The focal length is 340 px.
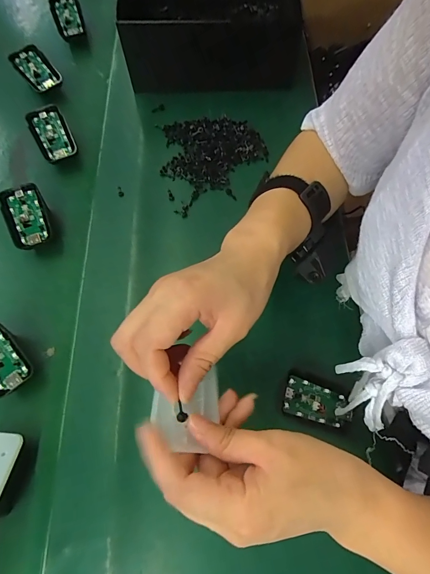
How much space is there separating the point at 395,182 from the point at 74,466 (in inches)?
13.42

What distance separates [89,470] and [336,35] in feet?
3.220

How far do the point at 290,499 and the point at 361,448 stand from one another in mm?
132

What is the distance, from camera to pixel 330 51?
2.483 ft

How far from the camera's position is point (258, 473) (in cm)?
18.1

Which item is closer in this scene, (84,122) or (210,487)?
(210,487)

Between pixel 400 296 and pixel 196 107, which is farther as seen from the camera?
pixel 196 107

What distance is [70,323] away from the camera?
358mm

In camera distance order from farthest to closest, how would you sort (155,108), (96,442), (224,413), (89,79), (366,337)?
(89,79), (155,108), (96,442), (366,337), (224,413)

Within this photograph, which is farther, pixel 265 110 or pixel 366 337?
pixel 265 110

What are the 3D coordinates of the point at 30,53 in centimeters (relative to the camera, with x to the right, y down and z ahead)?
(-25.0, -31.6, 49.6)

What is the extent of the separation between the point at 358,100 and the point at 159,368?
252mm

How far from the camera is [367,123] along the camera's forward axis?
0.886 ft

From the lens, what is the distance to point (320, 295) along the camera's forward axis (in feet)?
1.164

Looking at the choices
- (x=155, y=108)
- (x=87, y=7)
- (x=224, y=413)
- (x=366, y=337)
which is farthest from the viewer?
(x=87, y=7)

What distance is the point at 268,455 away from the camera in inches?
7.33

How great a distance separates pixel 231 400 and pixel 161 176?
1.009 ft

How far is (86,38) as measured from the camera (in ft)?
1.826

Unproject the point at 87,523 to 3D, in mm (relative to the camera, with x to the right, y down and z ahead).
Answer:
(-106, 198, 275)

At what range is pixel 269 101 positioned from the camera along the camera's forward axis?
1.646ft

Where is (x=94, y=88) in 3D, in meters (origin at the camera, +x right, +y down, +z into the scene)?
(-0.180, -0.298, 0.542)

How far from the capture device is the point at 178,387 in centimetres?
20.8

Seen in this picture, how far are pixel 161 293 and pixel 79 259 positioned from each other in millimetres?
226
